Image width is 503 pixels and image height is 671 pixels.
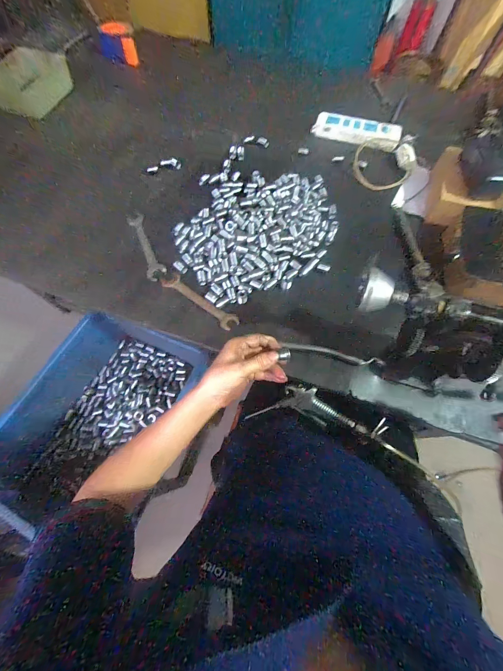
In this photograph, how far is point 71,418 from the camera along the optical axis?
626 millimetres

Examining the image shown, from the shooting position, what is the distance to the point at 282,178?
615 millimetres

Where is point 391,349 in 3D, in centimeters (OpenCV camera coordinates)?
(22.7, 2.3, 42.7)

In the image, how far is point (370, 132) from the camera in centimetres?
65.0

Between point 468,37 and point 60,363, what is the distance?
7.591 ft

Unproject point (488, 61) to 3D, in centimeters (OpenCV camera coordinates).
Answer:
(118.8, -137.3, 131.8)

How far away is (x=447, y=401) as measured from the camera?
430 mm

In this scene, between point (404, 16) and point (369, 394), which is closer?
point (369, 394)

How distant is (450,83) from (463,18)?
0.251m

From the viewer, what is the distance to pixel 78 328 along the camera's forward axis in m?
0.602

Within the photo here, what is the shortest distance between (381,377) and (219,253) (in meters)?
0.366

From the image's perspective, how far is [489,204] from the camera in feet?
1.686

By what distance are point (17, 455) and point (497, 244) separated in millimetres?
1058

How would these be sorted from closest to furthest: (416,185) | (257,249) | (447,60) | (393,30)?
(257,249) < (416,185) < (447,60) < (393,30)

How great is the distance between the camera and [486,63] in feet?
4.336

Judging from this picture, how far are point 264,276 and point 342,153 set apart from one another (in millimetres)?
406

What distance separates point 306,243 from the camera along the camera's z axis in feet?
1.744

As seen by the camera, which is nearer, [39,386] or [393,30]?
[39,386]

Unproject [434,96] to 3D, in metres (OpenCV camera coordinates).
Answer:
(1.027, -1.343, 1.477)

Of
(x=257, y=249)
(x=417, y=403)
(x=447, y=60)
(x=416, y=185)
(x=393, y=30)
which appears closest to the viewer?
(x=417, y=403)

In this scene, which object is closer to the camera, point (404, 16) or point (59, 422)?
point (59, 422)

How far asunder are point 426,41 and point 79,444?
8.765 feet

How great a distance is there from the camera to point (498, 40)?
4.087ft
